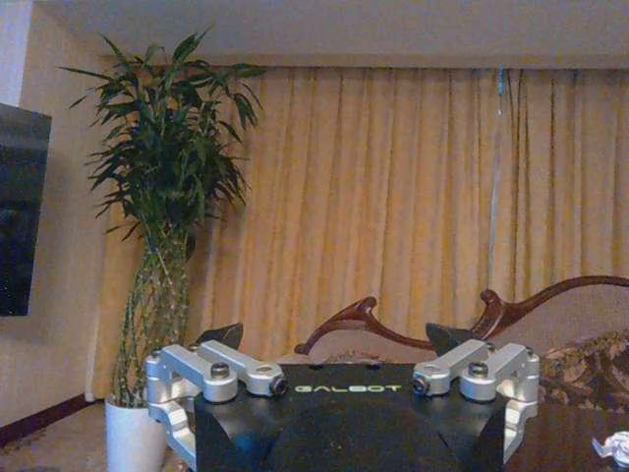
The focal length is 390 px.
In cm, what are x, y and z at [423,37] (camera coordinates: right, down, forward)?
(57.4, -108.7, 205.2)

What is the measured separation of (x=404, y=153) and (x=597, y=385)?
1.549 metres

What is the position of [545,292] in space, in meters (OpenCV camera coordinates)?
(1.068, 0.239, 1.781)

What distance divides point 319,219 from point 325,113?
0.698 meters

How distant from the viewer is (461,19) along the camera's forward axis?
6.114 feet

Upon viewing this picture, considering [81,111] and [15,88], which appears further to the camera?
[81,111]

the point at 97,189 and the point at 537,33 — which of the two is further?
the point at 97,189

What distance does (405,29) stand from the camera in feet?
6.527

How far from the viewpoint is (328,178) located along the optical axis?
8.094 feet

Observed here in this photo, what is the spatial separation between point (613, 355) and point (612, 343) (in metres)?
0.044

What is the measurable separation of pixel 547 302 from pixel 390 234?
92.9cm

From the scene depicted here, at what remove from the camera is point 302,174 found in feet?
8.175

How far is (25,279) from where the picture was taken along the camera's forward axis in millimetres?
1736

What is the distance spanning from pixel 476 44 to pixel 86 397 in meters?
3.175

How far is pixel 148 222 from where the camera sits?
1.834 meters

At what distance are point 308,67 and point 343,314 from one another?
1668 millimetres

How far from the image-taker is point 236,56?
2389 mm

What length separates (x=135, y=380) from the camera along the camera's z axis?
75.59 inches

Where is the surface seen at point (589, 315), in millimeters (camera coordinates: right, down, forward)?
(1194, 324, 1672)

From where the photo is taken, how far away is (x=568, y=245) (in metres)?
2.269

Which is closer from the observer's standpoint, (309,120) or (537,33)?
(537,33)
